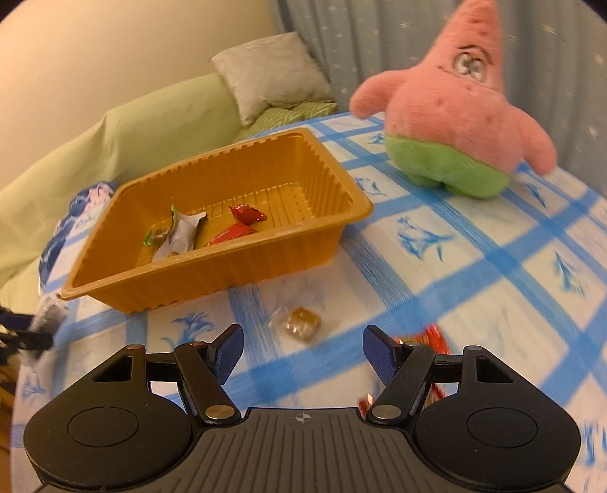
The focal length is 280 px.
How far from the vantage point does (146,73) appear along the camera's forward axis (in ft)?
3.395

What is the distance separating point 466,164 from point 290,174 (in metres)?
0.215

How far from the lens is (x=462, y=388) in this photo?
0.061 m

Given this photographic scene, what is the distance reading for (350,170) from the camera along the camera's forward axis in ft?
1.179

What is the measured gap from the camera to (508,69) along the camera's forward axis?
0.362 metres

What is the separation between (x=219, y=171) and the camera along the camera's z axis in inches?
13.36

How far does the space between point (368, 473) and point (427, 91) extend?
0.296 meters

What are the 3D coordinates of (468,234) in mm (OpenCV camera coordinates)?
(161, -28, 243)

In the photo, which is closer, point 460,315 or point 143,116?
point 460,315

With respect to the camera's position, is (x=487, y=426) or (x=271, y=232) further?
(x=271, y=232)

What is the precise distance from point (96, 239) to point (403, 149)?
342 millimetres

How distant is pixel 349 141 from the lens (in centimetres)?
43.5

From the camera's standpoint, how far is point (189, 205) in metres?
0.352

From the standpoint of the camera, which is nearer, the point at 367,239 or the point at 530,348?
the point at 530,348

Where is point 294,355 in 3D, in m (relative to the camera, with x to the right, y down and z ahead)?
(-0.006, 0.065, 0.191)

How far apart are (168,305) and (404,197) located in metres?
0.271

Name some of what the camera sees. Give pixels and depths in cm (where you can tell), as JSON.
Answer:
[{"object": "clear-wrapped brown candy", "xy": [302, 321]}, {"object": "silver-green wrapper", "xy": [178, 235], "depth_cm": 27.7}]

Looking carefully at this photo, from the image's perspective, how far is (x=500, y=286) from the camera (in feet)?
0.635
